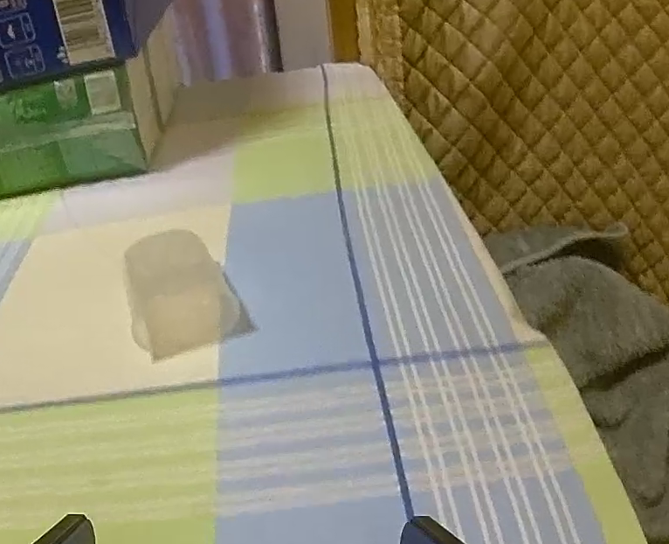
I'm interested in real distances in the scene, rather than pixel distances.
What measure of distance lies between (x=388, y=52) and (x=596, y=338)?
1.121 ft

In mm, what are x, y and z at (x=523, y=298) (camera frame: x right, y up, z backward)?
(181, -22, -609)

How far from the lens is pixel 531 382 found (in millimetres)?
296

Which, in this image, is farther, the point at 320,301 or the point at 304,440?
the point at 320,301

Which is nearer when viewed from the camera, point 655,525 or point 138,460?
point 138,460

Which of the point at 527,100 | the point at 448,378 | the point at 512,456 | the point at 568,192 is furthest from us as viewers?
the point at 568,192

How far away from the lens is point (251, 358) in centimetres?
32.2

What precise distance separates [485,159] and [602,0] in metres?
0.227

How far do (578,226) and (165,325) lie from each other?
0.547 meters

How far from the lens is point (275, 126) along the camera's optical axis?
56.0 cm

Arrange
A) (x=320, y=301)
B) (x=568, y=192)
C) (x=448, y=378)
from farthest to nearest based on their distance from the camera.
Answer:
(x=568, y=192)
(x=320, y=301)
(x=448, y=378)

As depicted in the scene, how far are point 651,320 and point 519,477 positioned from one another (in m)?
0.444

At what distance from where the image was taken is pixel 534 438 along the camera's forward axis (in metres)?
0.268

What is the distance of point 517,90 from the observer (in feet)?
2.147

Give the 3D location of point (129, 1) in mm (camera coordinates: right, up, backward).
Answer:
(-143, 204, -438)

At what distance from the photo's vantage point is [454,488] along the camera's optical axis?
0.249 meters

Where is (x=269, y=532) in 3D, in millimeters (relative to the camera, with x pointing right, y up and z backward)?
(-24, -100, -238)

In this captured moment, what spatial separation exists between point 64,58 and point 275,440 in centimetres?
33.5

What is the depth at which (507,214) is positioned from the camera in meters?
0.718

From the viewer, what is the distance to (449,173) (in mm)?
683

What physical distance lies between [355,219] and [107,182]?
0.699ft

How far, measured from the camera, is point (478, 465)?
25.9 cm

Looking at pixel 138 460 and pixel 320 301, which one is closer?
pixel 138 460
